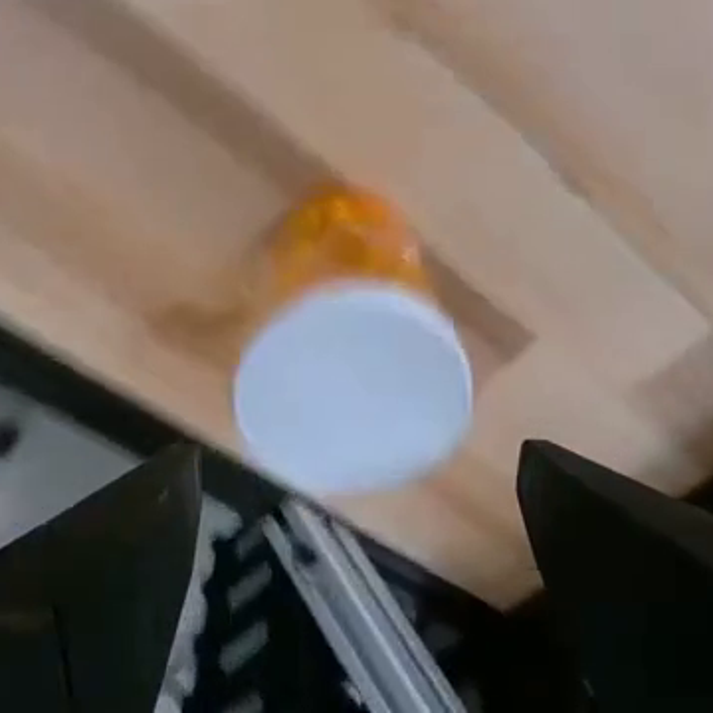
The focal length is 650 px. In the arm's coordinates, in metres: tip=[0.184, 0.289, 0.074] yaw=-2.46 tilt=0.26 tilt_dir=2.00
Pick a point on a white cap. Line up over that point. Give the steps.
White cap: at (355, 373)
Spot straight below the gripper: (373, 407)
Gap right in the picture ≈ -0.004 m
Gap up in the picture ≈ 0.007 m
Picture right, in the arm's axes = (cos(yaw), sin(yaw)) = (cos(-2.46), sin(-2.46)) = (-0.777, -0.630)
Picture up, in the arm's axes = (-sin(yaw), cos(yaw)) = (0.630, -0.777)
Move = gap right × picture right + gap up × picture up = -0.004 × (-0.777, -0.630) + 0.007 × (0.630, -0.777) = (0.008, -0.003) m
Target = tip + move = (0.184, 0.289) + (0.008, -0.003) = (0.192, 0.286) m
Length of the move = √(0.008² + (-0.003)²) = 0.009 m
Lined up to begin with (within 0.02 m)? 0.009 < 0.02, so yes
